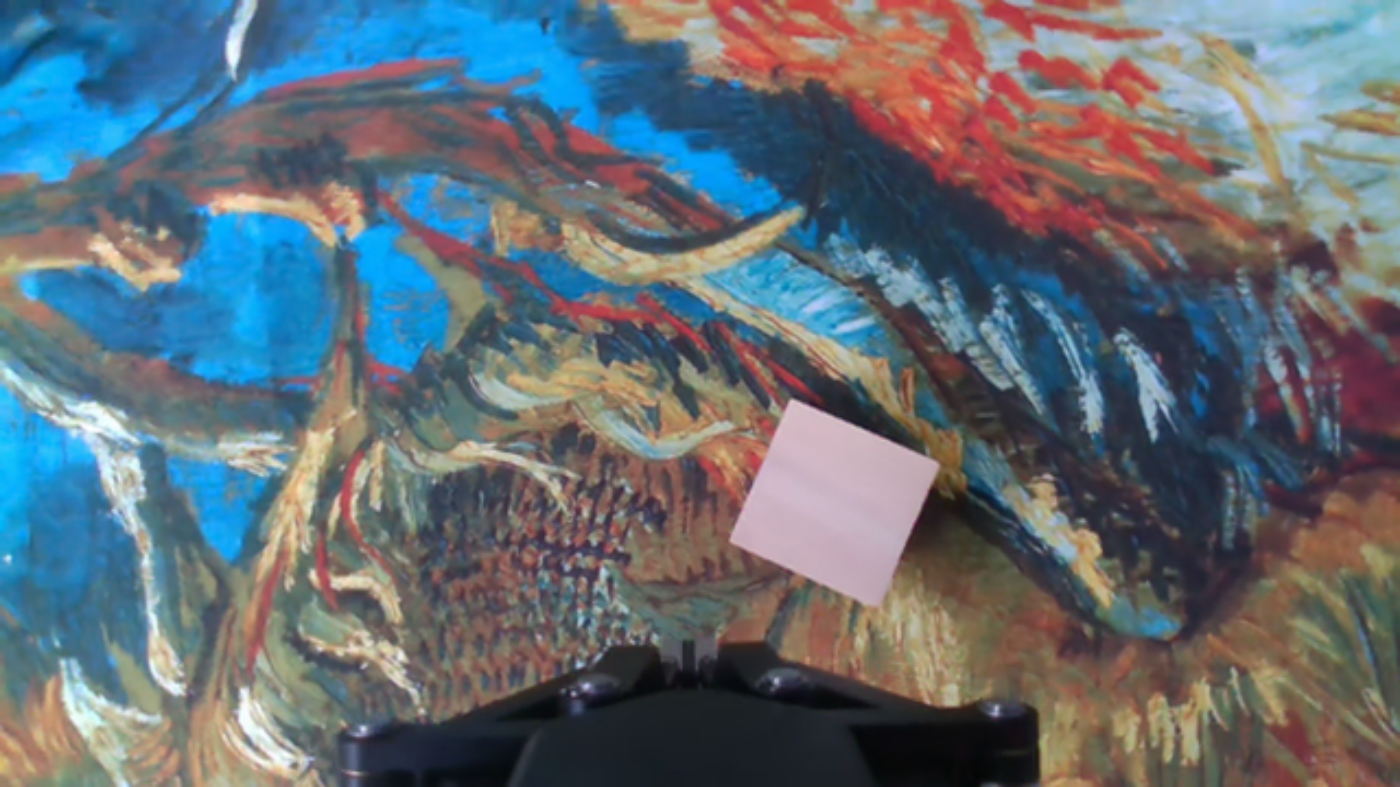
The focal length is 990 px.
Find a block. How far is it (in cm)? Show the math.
Position in the image: (838, 492)
Edges: (760, 471), (909, 535)
Apparent size = √((909 - 760)² + (535 - 471)²) = 162 px
Actual size ≈ 5.8 cm
Distance = focal length · actual size / apparent size = 990 · 5.8 / 162 = 35.4 cm
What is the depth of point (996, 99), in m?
0.42
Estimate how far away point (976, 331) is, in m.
0.41
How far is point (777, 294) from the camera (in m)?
0.42
